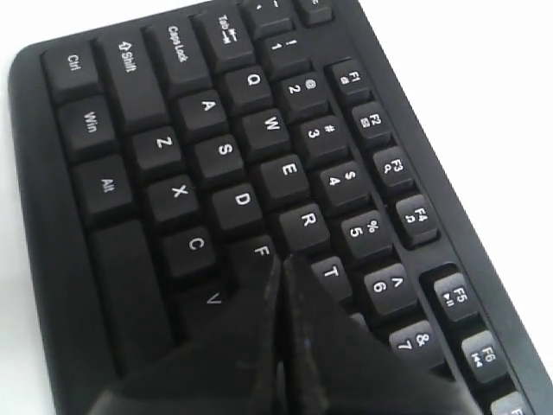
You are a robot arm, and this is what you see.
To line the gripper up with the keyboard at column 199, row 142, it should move 28 millimetres to the left and 37 millimetres up.
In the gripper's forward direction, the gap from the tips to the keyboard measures 46 millimetres.
